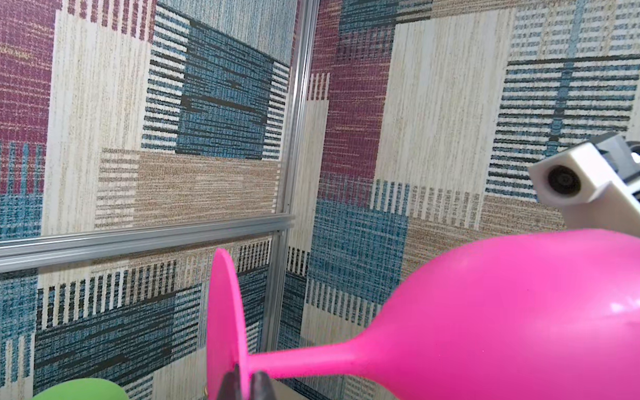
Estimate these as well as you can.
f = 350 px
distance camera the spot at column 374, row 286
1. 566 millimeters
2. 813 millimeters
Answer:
2. 813 millimeters
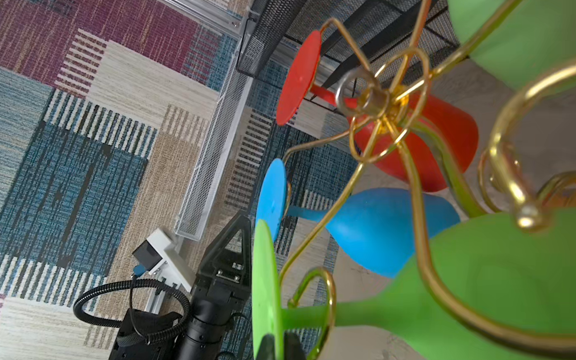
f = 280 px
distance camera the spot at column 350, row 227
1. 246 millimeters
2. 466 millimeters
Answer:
1. 246 millimeters
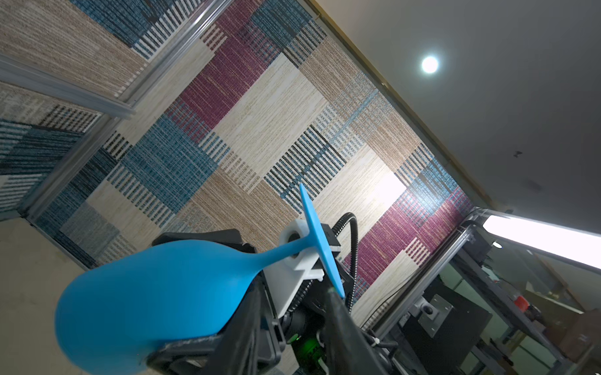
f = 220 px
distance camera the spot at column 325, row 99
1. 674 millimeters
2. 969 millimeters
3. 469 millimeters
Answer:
1. 674 millimeters
